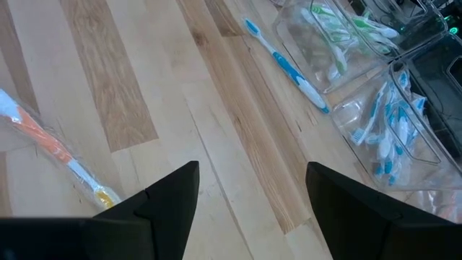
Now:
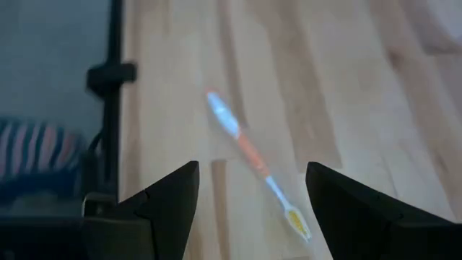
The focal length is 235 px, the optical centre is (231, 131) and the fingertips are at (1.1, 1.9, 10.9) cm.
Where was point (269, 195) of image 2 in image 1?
[73, 180]
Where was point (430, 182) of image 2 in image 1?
[233, 140]
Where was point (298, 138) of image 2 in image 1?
[107, 114]
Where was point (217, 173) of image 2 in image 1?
out of view
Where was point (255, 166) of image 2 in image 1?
[49, 152]
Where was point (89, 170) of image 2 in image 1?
out of view
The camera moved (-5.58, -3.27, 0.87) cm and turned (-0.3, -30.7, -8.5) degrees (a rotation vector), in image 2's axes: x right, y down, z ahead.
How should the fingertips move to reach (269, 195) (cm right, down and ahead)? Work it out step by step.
Match in image 1: (73, 180)
Lens distortion: small
Without the rotation = (73, 180) rotated by (0.3, 30.7, 8.5) degrees = (213, 159)
Shift in x = 213 − 269 = -56 px
Pixels from centre = 213 − 231 = -18 px
Depth = (focal length × move right − pixels from centre × move ahead) / shift = (235 × (-5.58) − (-18) × 0.87) / (-56) = (-1311.3 − (-15.66)) / (-56) = -1295.64 / (-56) = 23.1 cm
Right of the camera = (x − centre x) × depth / focal length = (269 − 231) × 23.1 / 235 = 3.7 cm
Down from the camera = (y − centre y) × depth / focal length = (195 − 131) × 23.1 / 235 = 6.3 cm
From the fingertips = (right, down, depth) − fingertips = (3.7, 6.3, 23.1) − (1.1, 1.9, 10.9) = (2.6, 4.4, 12.2) cm
Between the fingers? no
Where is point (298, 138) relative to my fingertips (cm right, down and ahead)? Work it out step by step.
Match in image 1: (107, 114)
Lens distortion: small
Without the rotation = (107, 114) rotated by (0.3, 30.7, 8.5) degrees = (246, 107)
Shift in x = 246 − 298 = -52 px
Pixels from centre = 246 − 231 = 15 px
Depth = (focal length × move right − pixels from centre × move ahead) / shift = (235 × (-5.58) − 15 × 0.87) / (-52) = (-1311.3 − 13.05) / (-52) = -1324.35 / (-52) = 25.5 cm
Right of the camera = (x − centre x) × depth / focal length = (298 − 231) × 25.5 / 235 = 7.3 cm
Down from the camera = (y − centre y) × depth / focal length = (138 − 131) × 25.5 / 235 = 0.8 cm
From the fingertips = (right, down, depth) − fingertips = (7.3, 0.8, 25.5) − (1.1, 1.9, 10.9) = (6.2, -1.1, 14.6) cm
Between the fingers? no
